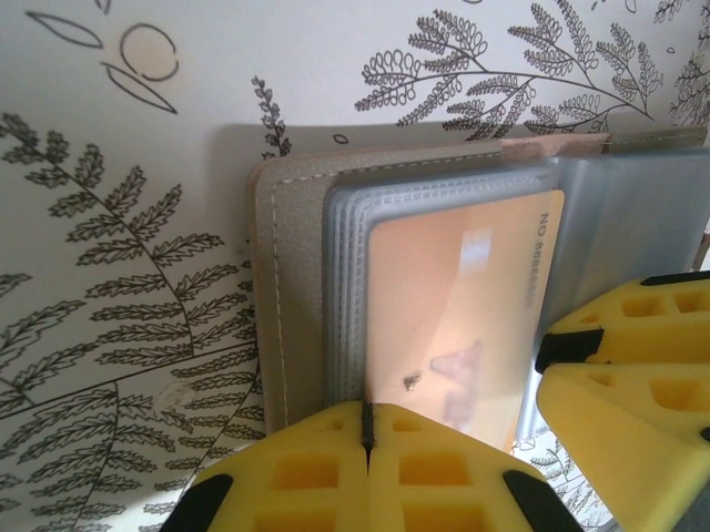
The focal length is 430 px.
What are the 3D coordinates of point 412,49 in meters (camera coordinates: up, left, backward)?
(0.042, -0.010, -0.082)

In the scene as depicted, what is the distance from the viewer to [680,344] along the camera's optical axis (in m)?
0.11

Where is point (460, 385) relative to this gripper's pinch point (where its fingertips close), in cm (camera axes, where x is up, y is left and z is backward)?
(0.5, -2.4, -1.4)

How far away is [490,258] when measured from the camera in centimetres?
9.7

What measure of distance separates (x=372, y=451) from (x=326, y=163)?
4.9cm

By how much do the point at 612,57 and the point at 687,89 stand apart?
4.9 centimetres

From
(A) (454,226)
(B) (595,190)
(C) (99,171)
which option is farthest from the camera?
(B) (595,190)

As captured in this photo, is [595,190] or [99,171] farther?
[595,190]

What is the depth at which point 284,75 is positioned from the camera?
7.1 cm

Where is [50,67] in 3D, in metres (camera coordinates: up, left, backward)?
(0.026, 0.040, -0.055)

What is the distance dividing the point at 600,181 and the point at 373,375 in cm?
7.9

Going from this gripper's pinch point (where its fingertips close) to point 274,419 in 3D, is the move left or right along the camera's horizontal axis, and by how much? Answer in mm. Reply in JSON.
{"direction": "left", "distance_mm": 19}

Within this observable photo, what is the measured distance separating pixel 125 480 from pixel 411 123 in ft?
0.29

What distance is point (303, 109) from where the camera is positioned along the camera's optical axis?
0.07 meters

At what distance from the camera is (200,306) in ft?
0.25

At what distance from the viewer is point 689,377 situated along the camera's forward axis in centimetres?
9.5

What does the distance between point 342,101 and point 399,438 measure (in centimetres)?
6.0

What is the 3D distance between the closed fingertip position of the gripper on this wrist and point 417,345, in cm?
2.1

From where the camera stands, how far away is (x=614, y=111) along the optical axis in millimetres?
124

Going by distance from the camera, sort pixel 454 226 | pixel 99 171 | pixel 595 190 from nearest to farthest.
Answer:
pixel 99 171, pixel 454 226, pixel 595 190

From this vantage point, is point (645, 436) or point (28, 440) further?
point (645, 436)

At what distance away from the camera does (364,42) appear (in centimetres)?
7.7

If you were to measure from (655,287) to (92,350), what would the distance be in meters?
0.14

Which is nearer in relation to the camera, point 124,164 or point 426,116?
point 124,164

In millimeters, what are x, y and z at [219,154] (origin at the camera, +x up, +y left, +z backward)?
(18, 23, -70)

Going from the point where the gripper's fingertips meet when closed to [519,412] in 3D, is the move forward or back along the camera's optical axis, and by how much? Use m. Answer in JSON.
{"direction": "forward", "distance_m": 0.037}

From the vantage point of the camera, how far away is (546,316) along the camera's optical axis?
122 millimetres
